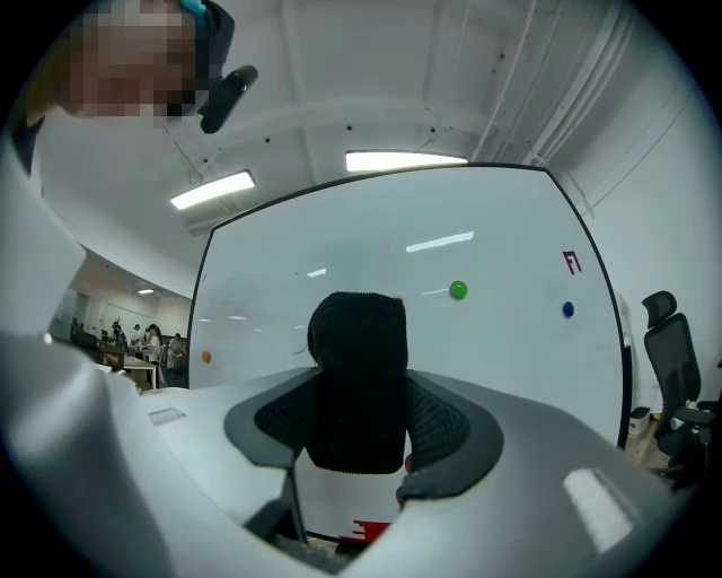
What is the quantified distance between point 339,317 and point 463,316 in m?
0.252

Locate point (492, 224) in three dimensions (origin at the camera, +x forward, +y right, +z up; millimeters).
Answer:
(304, 279, 133)

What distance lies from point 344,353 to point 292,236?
0.381 meters

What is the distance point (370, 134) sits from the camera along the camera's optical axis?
1.784 meters

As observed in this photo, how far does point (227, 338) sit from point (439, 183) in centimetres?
64.7

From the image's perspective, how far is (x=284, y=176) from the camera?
2283 millimetres

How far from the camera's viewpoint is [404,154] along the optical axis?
4.395ft

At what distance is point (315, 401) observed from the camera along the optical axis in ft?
0.276

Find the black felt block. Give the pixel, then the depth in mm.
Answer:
(359, 339), 93 mm

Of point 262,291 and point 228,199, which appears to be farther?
point 228,199

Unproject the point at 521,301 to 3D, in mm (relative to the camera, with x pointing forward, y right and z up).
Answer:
(246, 293, -30)

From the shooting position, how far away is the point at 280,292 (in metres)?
0.350

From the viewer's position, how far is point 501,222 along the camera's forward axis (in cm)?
30.1

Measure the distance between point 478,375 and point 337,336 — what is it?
271mm

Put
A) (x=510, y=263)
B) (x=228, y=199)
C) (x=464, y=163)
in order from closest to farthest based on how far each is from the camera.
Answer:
1. (x=510, y=263)
2. (x=464, y=163)
3. (x=228, y=199)

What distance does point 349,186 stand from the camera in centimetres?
41.4

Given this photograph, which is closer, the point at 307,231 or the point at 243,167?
the point at 307,231

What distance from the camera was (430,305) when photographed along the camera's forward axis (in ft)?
0.925
